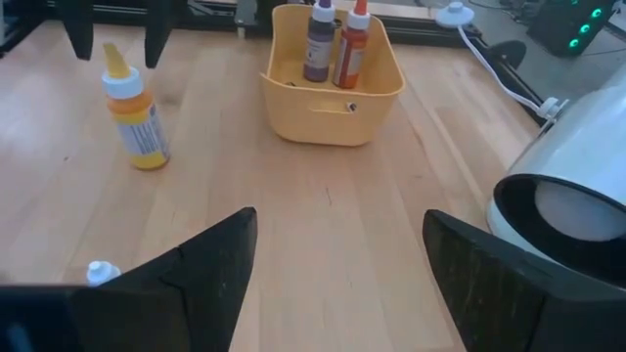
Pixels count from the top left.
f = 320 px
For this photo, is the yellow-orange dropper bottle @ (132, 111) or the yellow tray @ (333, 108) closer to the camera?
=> The yellow-orange dropper bottle.
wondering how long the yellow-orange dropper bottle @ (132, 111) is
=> 10.8 cm.
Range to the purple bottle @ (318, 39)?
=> 37.6 cm.
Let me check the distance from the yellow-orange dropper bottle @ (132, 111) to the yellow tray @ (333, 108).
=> 17.2 cm.
